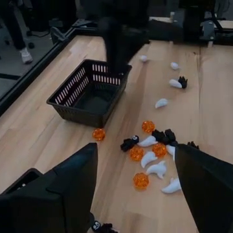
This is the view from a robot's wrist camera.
<question>How far forward, along the gripper's axis, is the orange balls at pixel <142, 180> from the tips of the jaws? No need to be exact. Reply in plain English.</question>
<answer>About 16 cm.</answer>
<question>left/right + up/down from the gripper's centerline to the orange balls at pixel <142, 180>
No need to be exact. Reply in plain English.</question>
<answer>2 cm right and 14 cm down to line up with the orange balls at pixel <142, 180>.</answer>
